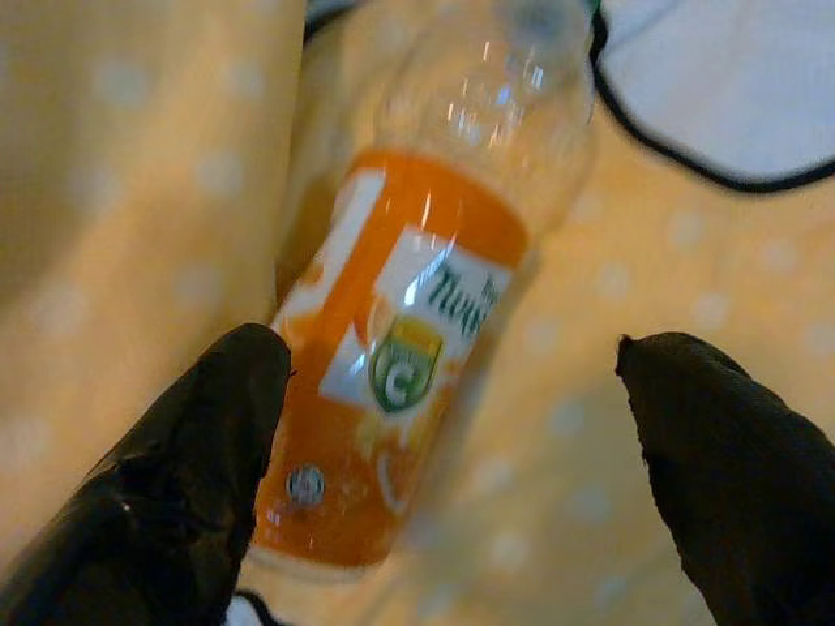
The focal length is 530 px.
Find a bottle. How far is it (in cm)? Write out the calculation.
Location: (467, 175)
Edge pixels: (330, 233), (489, 312)
Size in pixels = √((489 - 330)² + (312 - 233)²) = 178 px
True size ≈ 4.5 cm
Distance from the camera = focal length · true size / size in pixels = 530 · 4.5 / 178 = 13.4 cm
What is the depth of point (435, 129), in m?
0.145
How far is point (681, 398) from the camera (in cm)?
8.3
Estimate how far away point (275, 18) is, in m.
0.136
